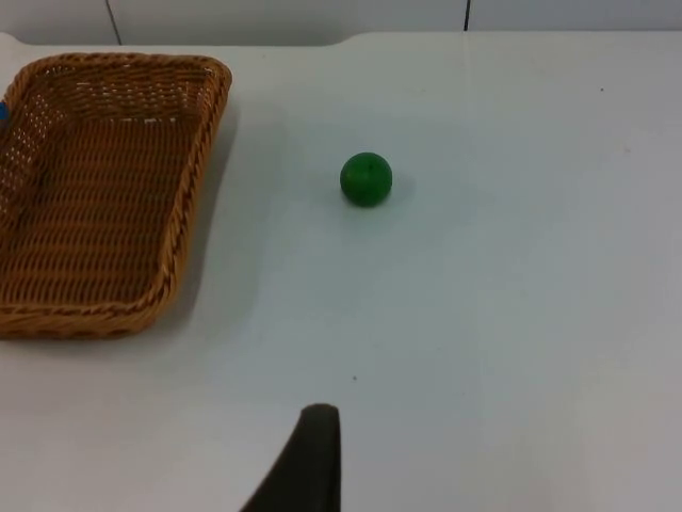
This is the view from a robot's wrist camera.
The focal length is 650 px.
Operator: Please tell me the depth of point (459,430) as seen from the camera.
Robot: 0.417 m
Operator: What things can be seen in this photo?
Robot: A brown woven basket, a green ball, a white table, and a dark gripper tip at the bottom.
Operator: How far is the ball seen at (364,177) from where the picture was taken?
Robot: 0.530 m
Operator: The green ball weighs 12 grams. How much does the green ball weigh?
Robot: 12 grams
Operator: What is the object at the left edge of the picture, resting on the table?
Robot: A brown woven basket
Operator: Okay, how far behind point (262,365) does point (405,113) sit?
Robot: 0.180 m
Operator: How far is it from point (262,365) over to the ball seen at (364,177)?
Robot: 0.178 m
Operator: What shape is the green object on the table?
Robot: Round, like a ball
